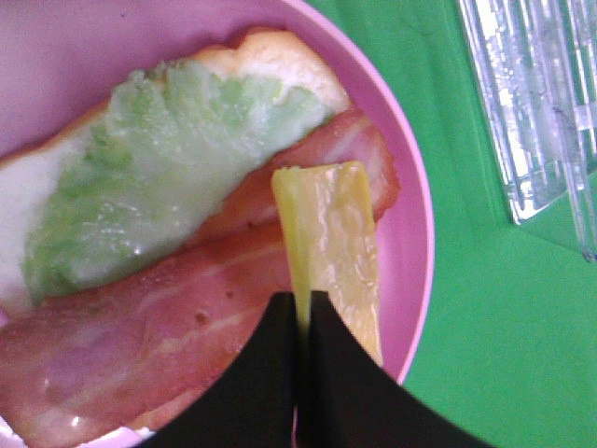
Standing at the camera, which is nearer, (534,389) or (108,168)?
(108,168)

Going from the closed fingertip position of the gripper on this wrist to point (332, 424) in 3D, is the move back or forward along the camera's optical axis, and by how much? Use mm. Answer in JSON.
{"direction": "back", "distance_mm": 56}

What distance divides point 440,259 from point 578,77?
0.136 metres

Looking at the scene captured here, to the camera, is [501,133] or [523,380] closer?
[501,133]

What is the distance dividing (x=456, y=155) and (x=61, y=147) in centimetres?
18.2

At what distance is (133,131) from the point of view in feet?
0.455

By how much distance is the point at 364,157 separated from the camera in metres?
0.170

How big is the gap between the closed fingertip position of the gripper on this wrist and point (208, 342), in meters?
0.047

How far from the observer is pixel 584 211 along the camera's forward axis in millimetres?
210

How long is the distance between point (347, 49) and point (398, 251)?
88mm

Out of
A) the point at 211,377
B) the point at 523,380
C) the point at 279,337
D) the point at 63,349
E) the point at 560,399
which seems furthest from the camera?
the point at 560,399

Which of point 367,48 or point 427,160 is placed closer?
point 367,48

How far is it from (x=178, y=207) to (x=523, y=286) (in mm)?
222

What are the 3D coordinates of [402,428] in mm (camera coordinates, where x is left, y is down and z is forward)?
(-14, 30, 62)

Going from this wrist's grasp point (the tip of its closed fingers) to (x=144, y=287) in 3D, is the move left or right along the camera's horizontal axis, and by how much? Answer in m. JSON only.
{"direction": "left", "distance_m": 0.048}

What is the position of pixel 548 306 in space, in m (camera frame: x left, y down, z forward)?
(-0.159, 0.065, 0.292)

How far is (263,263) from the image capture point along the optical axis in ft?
0.513

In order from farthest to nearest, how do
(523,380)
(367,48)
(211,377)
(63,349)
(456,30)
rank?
1. (523,380)
2. (456,30)
3. (367,48)
4. (211,377)
5. (63,349)

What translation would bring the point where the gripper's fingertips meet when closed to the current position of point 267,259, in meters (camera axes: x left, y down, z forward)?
(0.010, -0.013, 0.036)

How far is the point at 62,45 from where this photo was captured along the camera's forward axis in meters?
0.144

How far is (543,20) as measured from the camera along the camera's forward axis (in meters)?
0.189

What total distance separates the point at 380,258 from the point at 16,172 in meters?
0.140

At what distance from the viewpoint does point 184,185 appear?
148mm

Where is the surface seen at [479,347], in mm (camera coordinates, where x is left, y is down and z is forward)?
(-106, 84, 269)

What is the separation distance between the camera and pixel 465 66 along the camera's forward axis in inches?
9.07

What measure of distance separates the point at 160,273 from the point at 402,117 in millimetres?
106

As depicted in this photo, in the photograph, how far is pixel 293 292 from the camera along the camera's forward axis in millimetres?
116
